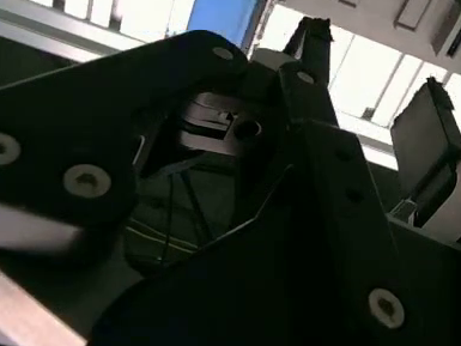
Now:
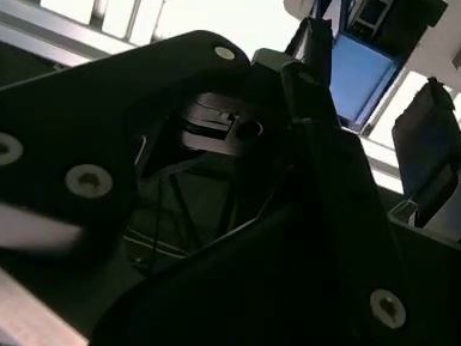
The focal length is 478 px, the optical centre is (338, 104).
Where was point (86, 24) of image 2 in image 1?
[50, 7]
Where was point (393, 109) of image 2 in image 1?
[344, 74]
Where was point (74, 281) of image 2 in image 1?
on the gripper
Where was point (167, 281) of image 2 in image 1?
on the gripper
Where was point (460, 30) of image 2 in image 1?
out of view
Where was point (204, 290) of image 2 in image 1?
on the gripper
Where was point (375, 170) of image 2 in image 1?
hidden
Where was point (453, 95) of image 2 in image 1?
[400, 57]
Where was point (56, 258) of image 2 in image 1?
on the gripper
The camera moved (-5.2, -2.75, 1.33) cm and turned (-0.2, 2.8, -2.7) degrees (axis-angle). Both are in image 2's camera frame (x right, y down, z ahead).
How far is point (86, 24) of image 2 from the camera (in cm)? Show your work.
Match in image 1: (50, 7)
Lens distortion: too large to triangulate
Estimated depth: about 31.2 cm
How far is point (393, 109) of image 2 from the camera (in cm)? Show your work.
Match in image 1: (344, 74)
Lens distortion: small
Corrected for the turn = (344, 74) rotated by (0.2, -2.8, 2.7) degrees = (322, 72)
Parallax in x = 322 - 393 = -71 px
Pixels from centre = 322 - 338 = -16 px
Depth = (focal length * move right - pixels from centre * move ahead) / parallax = (478 * (-5.2) - (-16) * 1.33) / (-71) = (-2485.6 - (-21.28)) / (-71) = -2464.32 / (-71) = 34.7 cm
